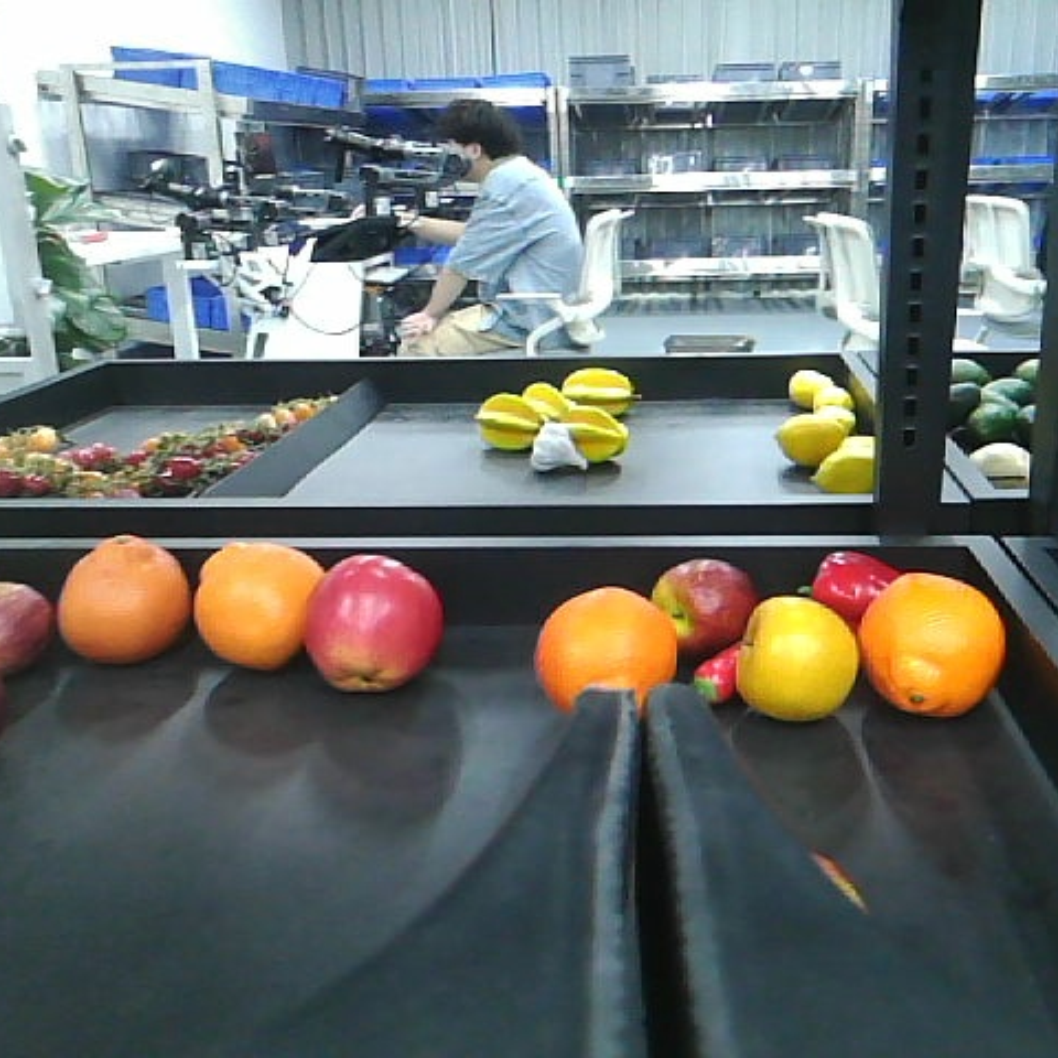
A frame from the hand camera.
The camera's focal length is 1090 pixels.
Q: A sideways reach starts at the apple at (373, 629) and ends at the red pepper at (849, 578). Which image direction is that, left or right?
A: right
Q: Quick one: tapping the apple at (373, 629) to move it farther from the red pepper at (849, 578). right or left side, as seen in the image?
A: right
